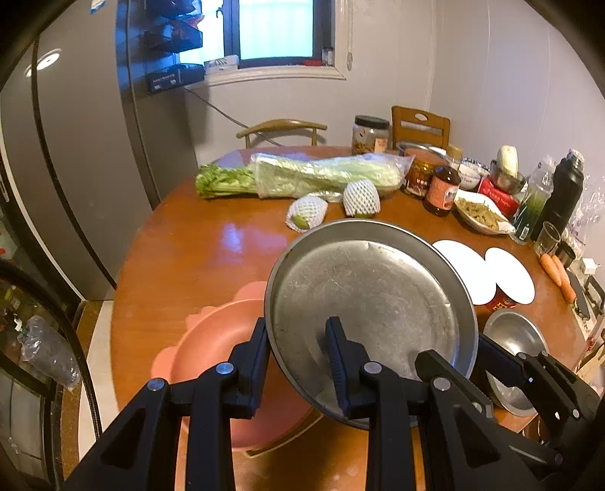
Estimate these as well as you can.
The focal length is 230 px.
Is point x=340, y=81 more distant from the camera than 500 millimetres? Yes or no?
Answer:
Yes.
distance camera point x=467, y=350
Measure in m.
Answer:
0.11 metres.
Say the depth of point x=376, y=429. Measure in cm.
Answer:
Point x=376, y=429 sits about 5 centimetres away.
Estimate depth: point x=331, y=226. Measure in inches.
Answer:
Maybe 6 inches.
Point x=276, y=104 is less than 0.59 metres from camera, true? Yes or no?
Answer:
No.
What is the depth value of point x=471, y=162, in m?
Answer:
About 0.59 metres from the camera.
